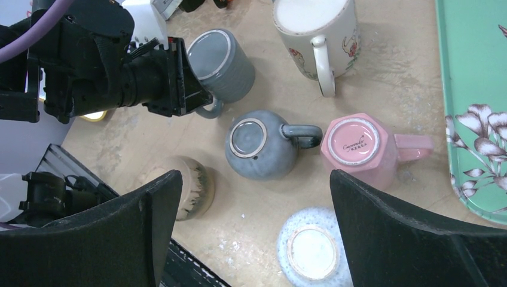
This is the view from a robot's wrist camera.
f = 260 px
As a diptych made by cutting this image in two, which panel shows the part of the green flowered tray at [472, 19], right or left?
right
Suppose the robot picks up the grey mug at [265, 140], then the pink mug at [363, 150]. Which way does its hand move between the picks, left or right?
right
Would a rightward swipe starting at the pink mug at [363, 150], as seen by the camera, head toward the grey mug at [265, 140]?
no
Starting from the middle of the photo, should the arm slide left or right to avoid the green flowered tray at [472, 19]?
left
